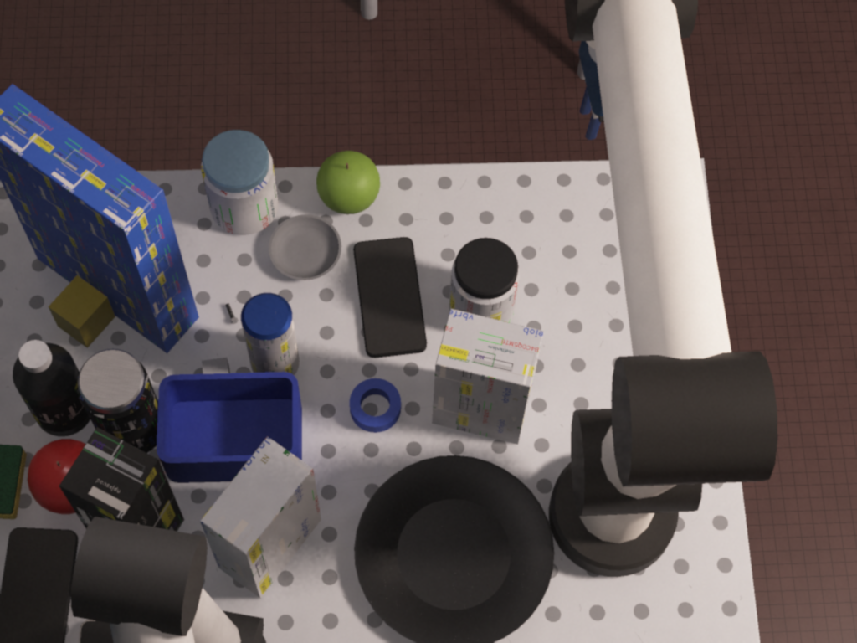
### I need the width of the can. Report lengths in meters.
0.05 m.

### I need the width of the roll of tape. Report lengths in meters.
0.05 m.

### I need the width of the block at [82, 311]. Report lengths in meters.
0.06 m.

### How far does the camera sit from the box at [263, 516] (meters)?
1.52 m.

